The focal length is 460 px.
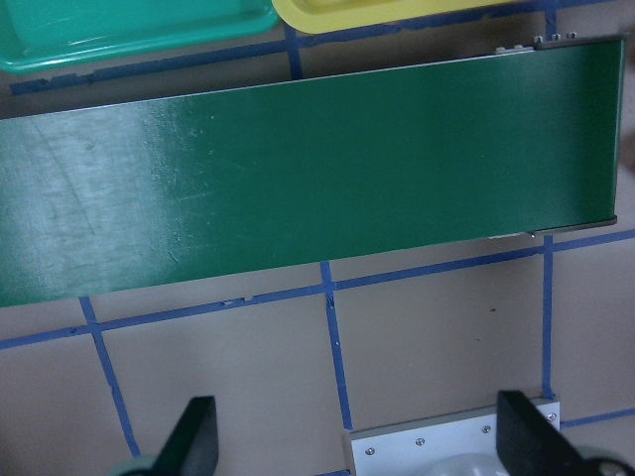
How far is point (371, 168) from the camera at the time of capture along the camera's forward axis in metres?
0.377

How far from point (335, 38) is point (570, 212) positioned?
0.256 meters

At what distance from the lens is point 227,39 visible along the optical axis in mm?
401

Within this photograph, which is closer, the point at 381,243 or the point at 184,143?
the point at 184,143

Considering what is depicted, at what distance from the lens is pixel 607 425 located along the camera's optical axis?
580 millimetres

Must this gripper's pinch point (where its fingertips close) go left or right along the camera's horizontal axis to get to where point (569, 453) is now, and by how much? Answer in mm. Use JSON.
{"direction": "right", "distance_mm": 48}

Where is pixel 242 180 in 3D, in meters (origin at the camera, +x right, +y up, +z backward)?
(-0.062, 0.046, -0.372)

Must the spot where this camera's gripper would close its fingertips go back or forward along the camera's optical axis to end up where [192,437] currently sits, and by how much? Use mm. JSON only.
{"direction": "back", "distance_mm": 40}

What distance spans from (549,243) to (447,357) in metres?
0.167

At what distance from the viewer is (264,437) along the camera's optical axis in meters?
0.542

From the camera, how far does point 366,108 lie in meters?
0.362

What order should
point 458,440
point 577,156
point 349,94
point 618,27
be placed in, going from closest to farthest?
point 349,94, point 577,156, point 618,27, point 458,440

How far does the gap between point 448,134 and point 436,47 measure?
10.0cm

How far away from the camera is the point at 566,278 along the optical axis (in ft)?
1.663

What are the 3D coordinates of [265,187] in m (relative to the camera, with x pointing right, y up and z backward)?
(-0.044, 0.041, -0.375)

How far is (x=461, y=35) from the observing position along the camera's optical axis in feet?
1.367

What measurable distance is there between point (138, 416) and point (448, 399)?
358mm

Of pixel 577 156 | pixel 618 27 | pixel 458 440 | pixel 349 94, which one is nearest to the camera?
pixel 349 94

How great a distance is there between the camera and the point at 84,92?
406mm

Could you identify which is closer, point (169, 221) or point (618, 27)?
point (169, 221)

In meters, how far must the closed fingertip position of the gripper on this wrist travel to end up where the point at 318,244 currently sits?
0.238

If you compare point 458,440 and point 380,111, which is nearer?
point 380,111

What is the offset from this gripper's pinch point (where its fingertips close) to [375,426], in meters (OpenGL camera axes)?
(0.055, -0.168, -0.391)

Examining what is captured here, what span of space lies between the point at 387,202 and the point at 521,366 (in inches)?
11.67

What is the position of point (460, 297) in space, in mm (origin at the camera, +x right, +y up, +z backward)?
(154, -64, -503)

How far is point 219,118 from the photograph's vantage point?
0.356m

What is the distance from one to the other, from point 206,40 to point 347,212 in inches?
7.19
